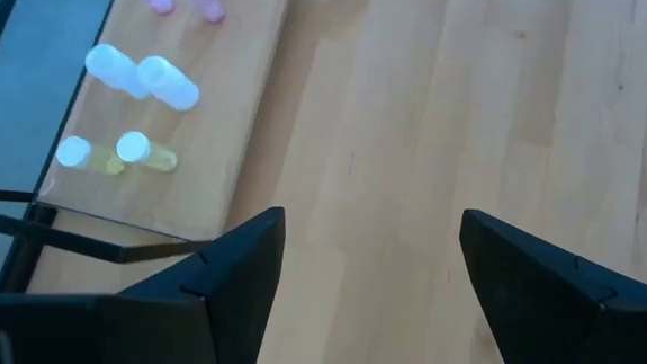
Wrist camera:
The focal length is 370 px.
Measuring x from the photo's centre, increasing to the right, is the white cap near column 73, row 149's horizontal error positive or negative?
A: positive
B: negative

B: negative

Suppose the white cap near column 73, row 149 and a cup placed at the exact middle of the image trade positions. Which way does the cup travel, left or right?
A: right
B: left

B: left

